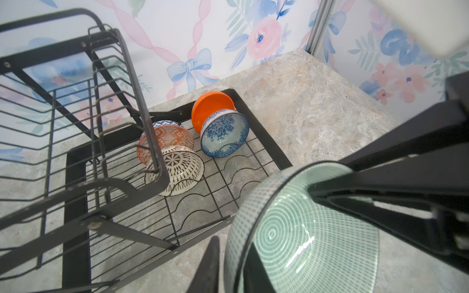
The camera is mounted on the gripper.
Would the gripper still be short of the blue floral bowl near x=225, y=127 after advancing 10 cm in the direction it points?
yes
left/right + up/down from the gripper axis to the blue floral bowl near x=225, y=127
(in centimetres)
0.9 cm left / 4.9 cm down
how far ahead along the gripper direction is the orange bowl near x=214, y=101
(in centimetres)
33.9 cm
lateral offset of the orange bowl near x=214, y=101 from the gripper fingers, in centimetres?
3.5 cm left
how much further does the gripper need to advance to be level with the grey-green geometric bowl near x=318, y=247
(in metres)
0.022 m
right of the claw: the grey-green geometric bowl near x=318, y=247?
yes
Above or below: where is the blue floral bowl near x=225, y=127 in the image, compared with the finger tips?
above
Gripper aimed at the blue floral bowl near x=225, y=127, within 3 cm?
no
